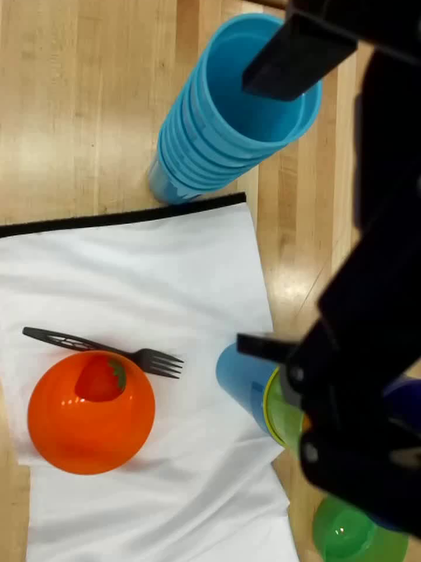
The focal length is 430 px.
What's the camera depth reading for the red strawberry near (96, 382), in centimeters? Approximately 41.1 cm.
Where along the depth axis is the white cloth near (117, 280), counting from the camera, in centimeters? Approximately 45.4 cm.
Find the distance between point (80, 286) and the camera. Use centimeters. Approximately 44.3 cm.
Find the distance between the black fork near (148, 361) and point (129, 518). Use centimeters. Approximately 17.2 cm.
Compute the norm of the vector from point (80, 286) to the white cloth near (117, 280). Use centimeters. Approximately 3.9 cm.
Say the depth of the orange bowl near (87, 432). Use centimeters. Approximately 43.6 cm.
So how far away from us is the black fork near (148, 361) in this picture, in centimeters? Approximately 46.3 cm.
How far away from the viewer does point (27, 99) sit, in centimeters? Approximately 43.3 cm.
